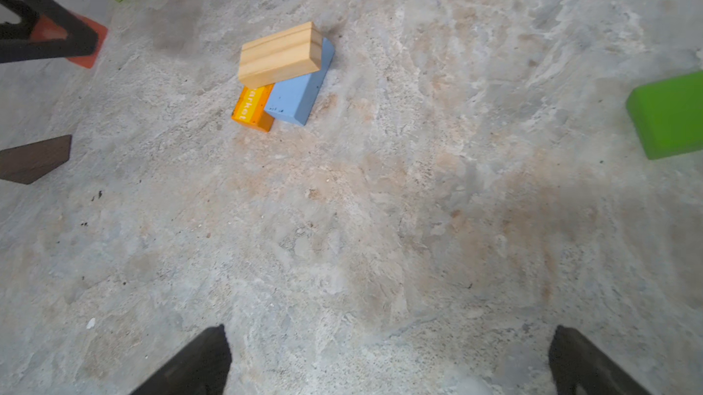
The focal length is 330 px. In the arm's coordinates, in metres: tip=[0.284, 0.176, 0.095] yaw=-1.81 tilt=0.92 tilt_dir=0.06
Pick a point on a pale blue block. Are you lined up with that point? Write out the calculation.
Pale blue block: at (294, 94)
Spot straight below the gripper: (442, 330)
Gap right in the image ≈ -0.090 m
Gap up in the image ≈ 0.139 m
Image right, in the arm's axes = (cos(yaw), sin(yaw)) = (cos(-1.81), sin(-1.81)) = (-0.237, -0.972)
Image up, in the arm's axes = (-sin(yaw), cos(yaw)) = (0.972, -0.237)
Move = gap right × image right + gap up × image up = -0.090 × (-0.237, -0.972) + 0.139 × (0.972, -0.237) = (0.156, 0.055) m
Target = tip + move = (0.284, 0.176) + (0.156, 0.055) = (0.440, 0.231) m
Distance to move = √(0.156² + 0.055²) = 0.165 m
Lined up (within 0.02 m)? 0.165 ≥ 0.02, so no
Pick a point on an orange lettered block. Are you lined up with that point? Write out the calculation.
Orange lettered block: at (248, 114)
Spot straight below the gripper: (442, 330)
Gap right in the image ≈ -0.130 m
Gap up in the image ≈ 0.132 m
Image right, in the arm's axes = (cos(yaw), sin(yaw)) = (cos(-1.81), sin(-1.81)) = (-0.237, -0.972)
Image up, in the arm's axes = (-sin(yaw), cos(yaw)) = (0.972, -0.237)
Move = gap right × image right + gap up × image up = -0.130 × (-0.237, -0.972) + 0.132 × (0.972, -0.237) = (0.159, 0.095) m
Target = tip + move = (0.284, 0.176) + (0.159, 0.095) = (0.443, 0.271) m
Distance to move = √(0.159² + 0.095²) = 0.185 m
Lined up (within 0.02 m)? 0.185 ≥ 0.02, so no
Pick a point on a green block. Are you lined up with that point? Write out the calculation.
Green block: at (679, 112)
Spot straight below the gripper: (442, 330)
Gap right in the image ≈ 0.116 m
Gap up in the image ≈ 0.084 m
Image right, in the arm's axes = (cos(yaw), sin(yaw)) = (cos(-1.81), sin(-1.81)) = (-0.237, -0.972)
Image up, in the arm's axes = (-sin(yaw), cos(yaw)) = (0.972, -0.237)
Move = gap right × image right + gap up × image up = 0.116 × (-0.237, -0.972) + 0.084 × (0.972, -0.237) = (0.054, -0.133) m
Target = tip + move = (0.284, 0.176) + (0.054, -0.133) = (0.338, 0.043) m
Distance to move = √(0.054² + (-0.133)²) = 0.144 m
Lined up (within 0.02 m)? 0.144 ≥ 0.02, so no
